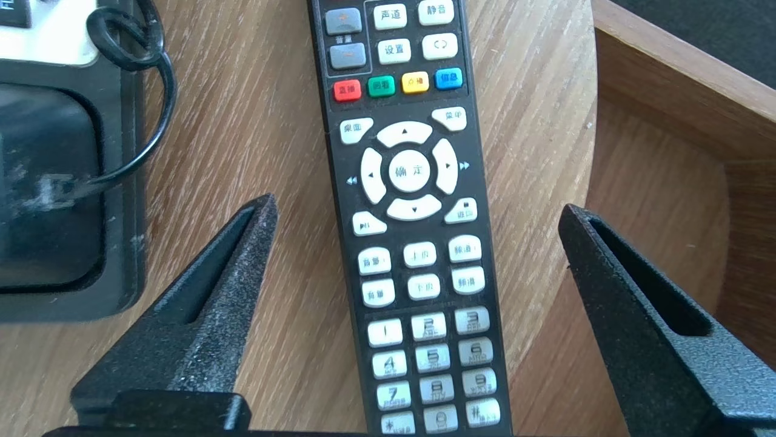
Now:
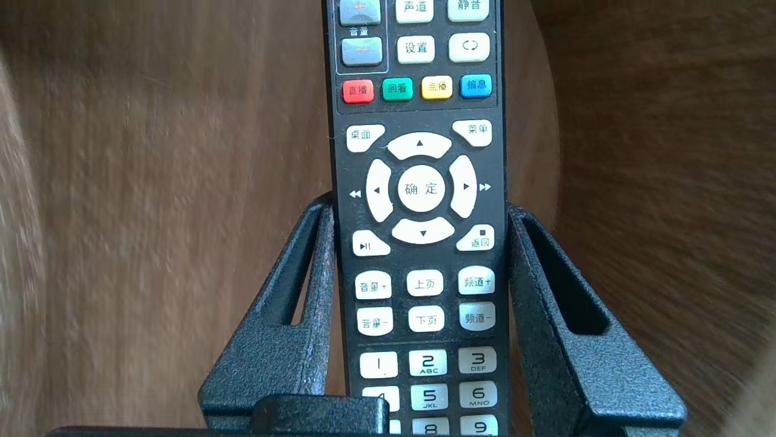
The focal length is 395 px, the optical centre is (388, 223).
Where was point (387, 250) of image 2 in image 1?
moved
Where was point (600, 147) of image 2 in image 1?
[767, 280]
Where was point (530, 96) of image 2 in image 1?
[709, 232]
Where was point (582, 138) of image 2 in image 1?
[750, 270]
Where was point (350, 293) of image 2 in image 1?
on the gripper
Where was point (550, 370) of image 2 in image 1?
on the gripper
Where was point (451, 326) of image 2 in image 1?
moved
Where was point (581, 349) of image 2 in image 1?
on the gripper
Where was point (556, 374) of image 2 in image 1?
on the gripper
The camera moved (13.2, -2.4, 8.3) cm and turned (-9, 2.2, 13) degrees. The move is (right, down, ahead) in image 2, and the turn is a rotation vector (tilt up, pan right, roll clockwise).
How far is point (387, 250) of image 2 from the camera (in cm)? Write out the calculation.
Same point in image 1: it moved, so can't triangulate
Depth by eye ~ 10.6 cm
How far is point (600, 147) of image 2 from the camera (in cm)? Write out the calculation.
Same point in image 1: (767, 280)
Lens distortion: small
Corrected for the turn = (767, 280) rotated by (9, -2.2, -13) degrees = (737, 135)
Parallax in x = 737 - 600 = 137 px
Pixels from centre = 737 - 388 = 349 px
Depth = (focal length * move right - pixels from centre * move ahead) / parallax = (395 * 13.2 - 349 * 8.3) / 137 = (5214 - 2896.7) / 137 = 2317.3 / 137 = 16.9 cm
